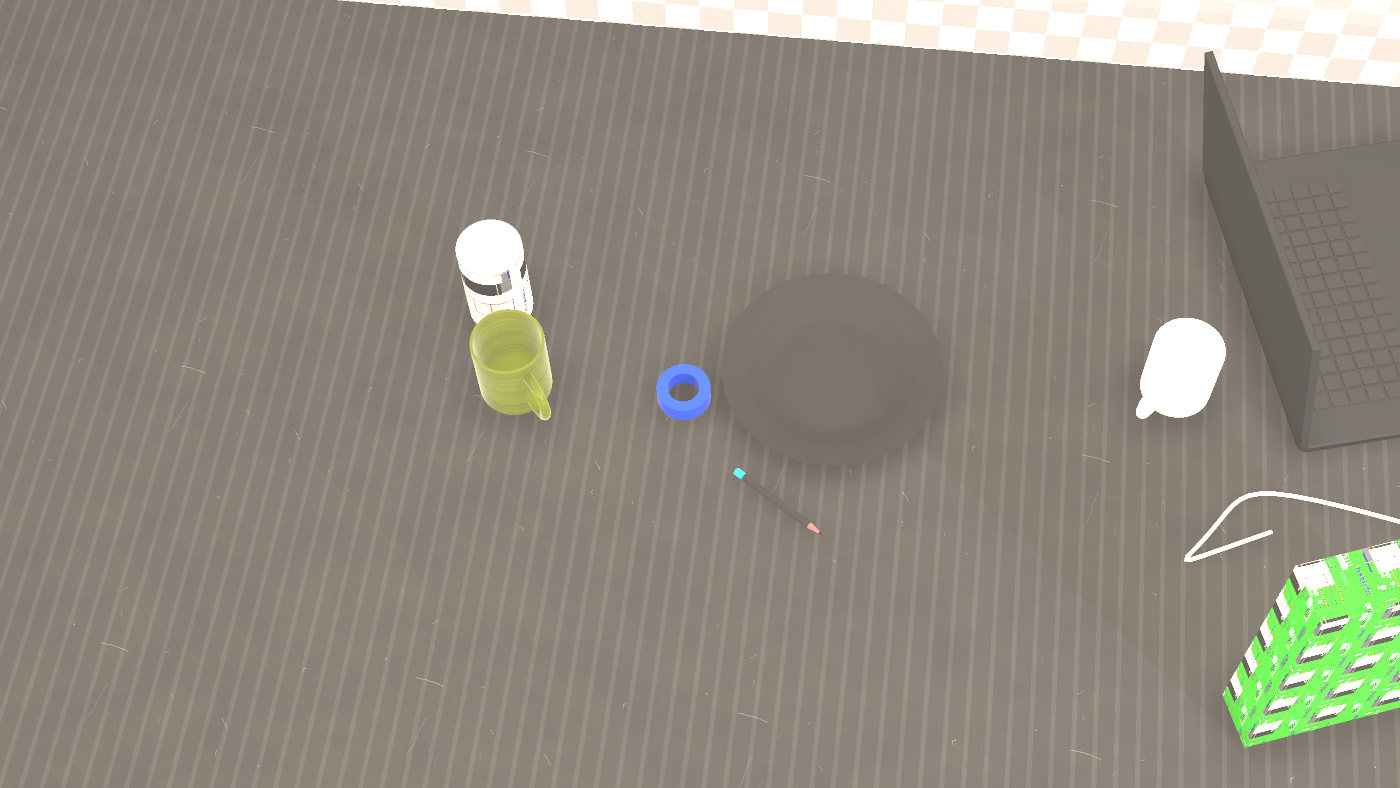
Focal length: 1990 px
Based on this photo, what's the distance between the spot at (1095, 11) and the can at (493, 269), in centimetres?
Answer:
Roughly 88 centimetres
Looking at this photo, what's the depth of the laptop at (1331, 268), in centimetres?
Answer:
Roughly 206 centimetres
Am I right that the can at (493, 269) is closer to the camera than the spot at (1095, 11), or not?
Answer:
Yes
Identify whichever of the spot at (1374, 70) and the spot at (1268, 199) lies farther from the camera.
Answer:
The spot at (1374, 70)
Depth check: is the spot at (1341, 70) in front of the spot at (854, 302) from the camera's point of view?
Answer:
No
